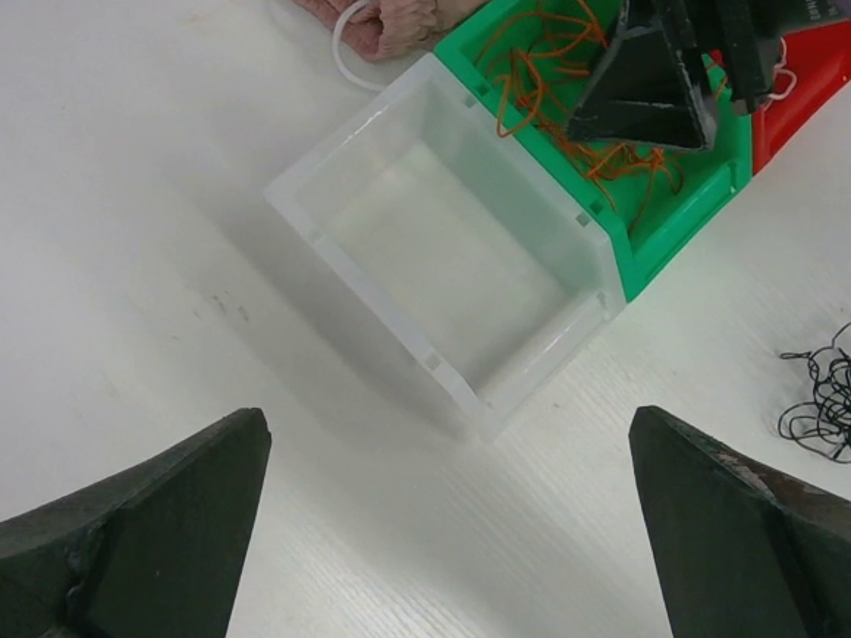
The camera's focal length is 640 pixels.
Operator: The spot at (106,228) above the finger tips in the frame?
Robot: yes
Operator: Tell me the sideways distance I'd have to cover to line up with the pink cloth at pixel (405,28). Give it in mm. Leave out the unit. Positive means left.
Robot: 26
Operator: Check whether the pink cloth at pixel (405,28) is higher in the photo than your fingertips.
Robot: yes
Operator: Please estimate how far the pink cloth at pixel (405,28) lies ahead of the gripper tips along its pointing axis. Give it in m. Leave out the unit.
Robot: 0.308
